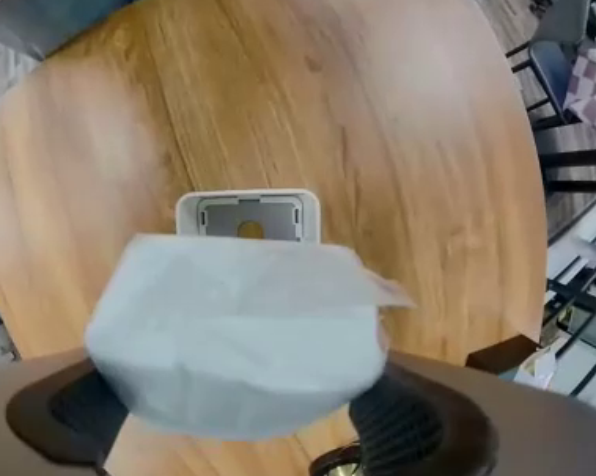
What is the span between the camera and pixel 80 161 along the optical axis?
0.220m

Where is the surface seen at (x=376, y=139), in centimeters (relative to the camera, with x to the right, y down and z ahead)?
(9.7, -11.7, 27.7)

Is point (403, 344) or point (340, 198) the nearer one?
point (340, 198)

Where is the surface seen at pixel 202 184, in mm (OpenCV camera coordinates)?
(-109, -62, 254)

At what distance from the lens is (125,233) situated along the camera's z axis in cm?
24.6

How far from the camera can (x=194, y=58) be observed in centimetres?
22.8

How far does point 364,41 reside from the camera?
0.257 m

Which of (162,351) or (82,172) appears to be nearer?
(162,351)

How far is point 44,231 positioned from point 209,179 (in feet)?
0.879

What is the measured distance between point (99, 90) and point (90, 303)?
30.2 cm

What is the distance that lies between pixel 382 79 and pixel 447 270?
10.38 inches

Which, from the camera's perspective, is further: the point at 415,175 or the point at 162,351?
the point at 415,175

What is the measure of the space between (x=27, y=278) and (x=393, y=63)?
628 mm

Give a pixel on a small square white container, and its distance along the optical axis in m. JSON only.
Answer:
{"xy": [247, 216], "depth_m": 0.262}

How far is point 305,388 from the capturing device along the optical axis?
5.2 cm

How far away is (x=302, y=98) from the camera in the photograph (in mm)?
257

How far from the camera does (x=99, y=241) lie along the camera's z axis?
24.1 centimetres

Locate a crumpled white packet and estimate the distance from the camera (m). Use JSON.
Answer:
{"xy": [233, 335], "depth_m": 0.053}

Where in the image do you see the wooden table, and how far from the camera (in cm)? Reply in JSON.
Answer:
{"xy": [404, 107], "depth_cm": 27.7}

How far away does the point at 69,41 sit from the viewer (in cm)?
18.4
